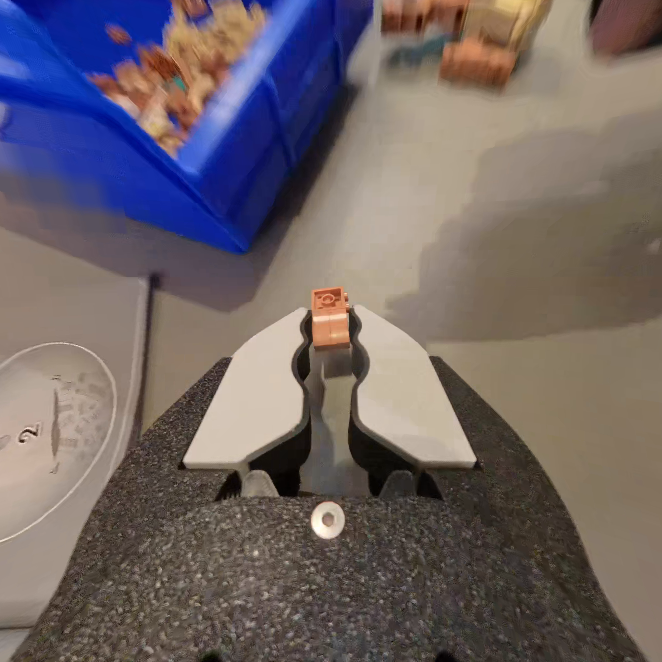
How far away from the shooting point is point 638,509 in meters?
0.12

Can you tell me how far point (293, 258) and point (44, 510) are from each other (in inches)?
7.43

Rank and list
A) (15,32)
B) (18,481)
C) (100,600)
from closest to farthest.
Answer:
(100,600), (15,32), (18,481)

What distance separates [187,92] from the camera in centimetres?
18.6

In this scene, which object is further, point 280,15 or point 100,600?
point 280,15

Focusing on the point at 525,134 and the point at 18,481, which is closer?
the point at 18,481

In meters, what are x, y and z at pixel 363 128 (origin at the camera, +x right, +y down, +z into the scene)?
(0.024, -0.151, 0.206)

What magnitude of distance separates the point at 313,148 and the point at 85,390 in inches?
8.74

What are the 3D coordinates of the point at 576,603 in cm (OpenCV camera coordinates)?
(3.8, 4.3, 4.3)

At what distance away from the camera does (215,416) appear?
0.242 feet

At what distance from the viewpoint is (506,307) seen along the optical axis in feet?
0.52

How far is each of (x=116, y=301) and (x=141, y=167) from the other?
0.11 m

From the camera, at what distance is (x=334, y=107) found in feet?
0.71

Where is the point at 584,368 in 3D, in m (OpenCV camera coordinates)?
(0.131, 0.019, 0.144)

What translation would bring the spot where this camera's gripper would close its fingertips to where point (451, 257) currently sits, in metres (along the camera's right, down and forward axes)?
(0.074, -0.035, 0.026)

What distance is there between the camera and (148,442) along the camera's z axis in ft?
0.22

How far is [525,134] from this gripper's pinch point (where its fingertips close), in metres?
0.19

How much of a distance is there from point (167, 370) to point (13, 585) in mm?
116

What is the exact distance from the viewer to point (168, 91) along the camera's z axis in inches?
7.27

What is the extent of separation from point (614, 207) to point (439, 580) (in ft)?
0.74

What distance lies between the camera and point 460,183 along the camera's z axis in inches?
7.22

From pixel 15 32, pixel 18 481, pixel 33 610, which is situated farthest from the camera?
pixel 18 481

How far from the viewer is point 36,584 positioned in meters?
0.13

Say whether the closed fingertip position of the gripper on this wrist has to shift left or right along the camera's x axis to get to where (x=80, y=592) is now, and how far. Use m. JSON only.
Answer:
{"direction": "left", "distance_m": 0.040}

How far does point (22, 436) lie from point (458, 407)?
23.4 centimetres

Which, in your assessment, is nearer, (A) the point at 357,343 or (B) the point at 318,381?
(A) the point at 357,343

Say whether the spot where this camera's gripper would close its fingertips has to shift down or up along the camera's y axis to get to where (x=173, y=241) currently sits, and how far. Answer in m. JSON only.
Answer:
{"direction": "up", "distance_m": 0.054}
